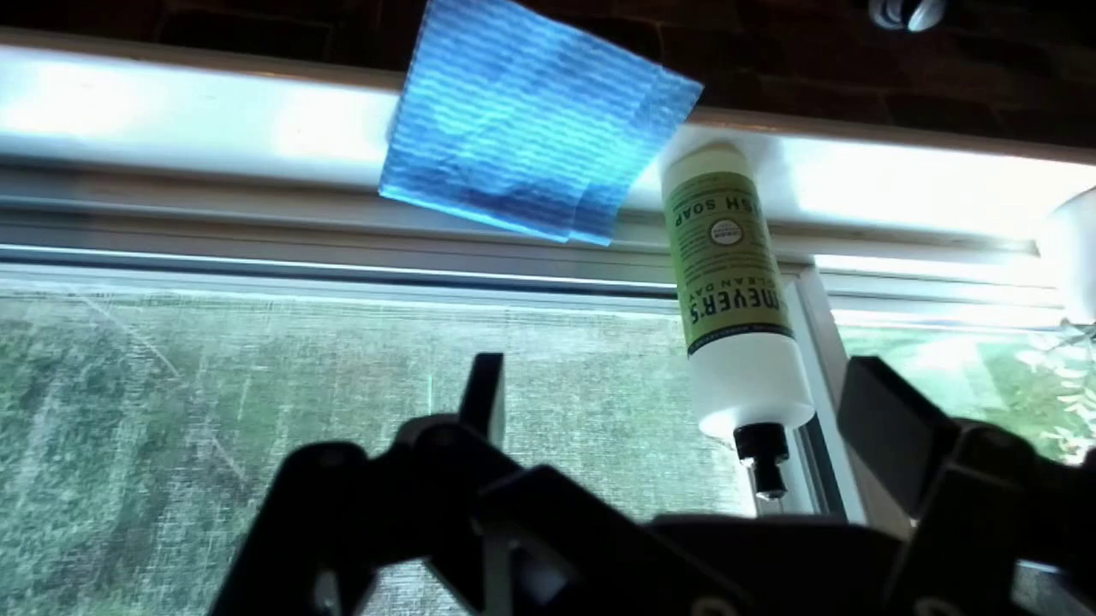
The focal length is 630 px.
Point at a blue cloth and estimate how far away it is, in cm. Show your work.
Location: (531, 127)
Edge pixels: (405, 85), (652, 162)
Apparent size = sqrt((652 - 405)^2 + (162 - 85)^2) = 259 px
True size: about 15.9 cm
Distance = focal length * true size / apparent size = 630 * 15.9 / 259 = 38.7 cm
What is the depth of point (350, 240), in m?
0.430
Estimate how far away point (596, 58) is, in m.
0.346
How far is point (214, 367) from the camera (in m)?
0.421
